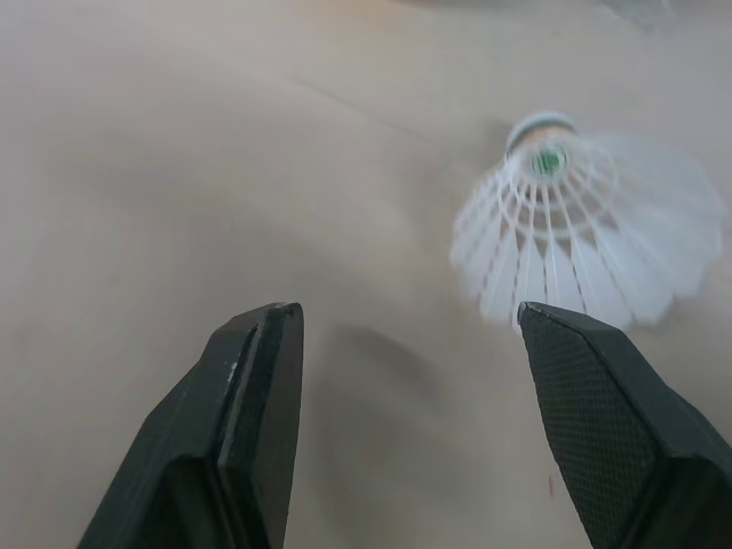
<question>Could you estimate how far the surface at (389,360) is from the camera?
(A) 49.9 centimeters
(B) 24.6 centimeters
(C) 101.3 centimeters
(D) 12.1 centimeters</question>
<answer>(D) 12.1 centimeters</answer>
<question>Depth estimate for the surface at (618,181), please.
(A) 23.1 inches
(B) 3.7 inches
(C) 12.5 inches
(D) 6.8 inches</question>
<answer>(D) 6.8 inches</answer>
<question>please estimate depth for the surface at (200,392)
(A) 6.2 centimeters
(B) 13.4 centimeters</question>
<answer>(A) 6.2 centimeters</answer>
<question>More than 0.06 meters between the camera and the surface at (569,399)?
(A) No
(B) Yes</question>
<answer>(B) Yes</answer>
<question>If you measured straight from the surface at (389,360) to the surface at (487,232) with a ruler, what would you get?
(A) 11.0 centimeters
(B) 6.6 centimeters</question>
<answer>(B) 6.6 centimeters</answer>
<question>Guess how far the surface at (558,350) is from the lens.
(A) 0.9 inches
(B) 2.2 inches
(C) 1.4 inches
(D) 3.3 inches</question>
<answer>(D) 3.3 inches</answer>
